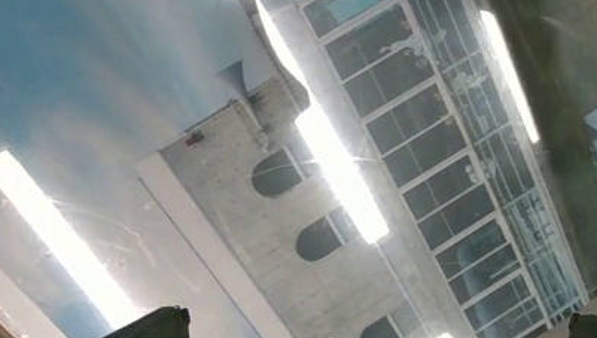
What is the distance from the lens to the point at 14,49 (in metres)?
0.23

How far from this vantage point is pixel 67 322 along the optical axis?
26.6 centimetres

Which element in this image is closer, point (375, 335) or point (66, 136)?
point (66, 136)

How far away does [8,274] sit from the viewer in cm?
25.6

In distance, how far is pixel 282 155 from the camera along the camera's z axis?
264 millimetres

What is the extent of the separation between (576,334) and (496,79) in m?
0.16

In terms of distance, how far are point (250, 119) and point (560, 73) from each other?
138 mm

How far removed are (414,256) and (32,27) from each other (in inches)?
6.88

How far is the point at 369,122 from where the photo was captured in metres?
0.27

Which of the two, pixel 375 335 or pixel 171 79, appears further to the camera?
pixel 375 335

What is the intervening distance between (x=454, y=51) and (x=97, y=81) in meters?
0.14

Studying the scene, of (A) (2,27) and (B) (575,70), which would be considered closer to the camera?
(A) (2,27)

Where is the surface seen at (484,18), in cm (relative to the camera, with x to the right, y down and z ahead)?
(7.7, -6.2, 26.5)

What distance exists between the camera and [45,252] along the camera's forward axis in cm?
25.6

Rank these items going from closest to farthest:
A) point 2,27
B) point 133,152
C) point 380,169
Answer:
point 2,27
point 133,152
point 380,169

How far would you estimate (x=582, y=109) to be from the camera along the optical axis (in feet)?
0.94

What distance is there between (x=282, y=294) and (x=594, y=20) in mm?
183

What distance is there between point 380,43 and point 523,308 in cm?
15.4

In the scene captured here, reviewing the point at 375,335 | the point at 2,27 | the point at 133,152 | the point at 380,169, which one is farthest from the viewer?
the point at 375,335

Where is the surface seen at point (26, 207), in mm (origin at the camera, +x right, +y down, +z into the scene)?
(-99, 15, 250)

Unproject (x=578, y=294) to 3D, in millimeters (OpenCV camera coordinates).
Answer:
(146, 65, 316)

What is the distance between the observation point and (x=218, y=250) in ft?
0.89

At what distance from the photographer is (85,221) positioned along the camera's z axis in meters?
0.26
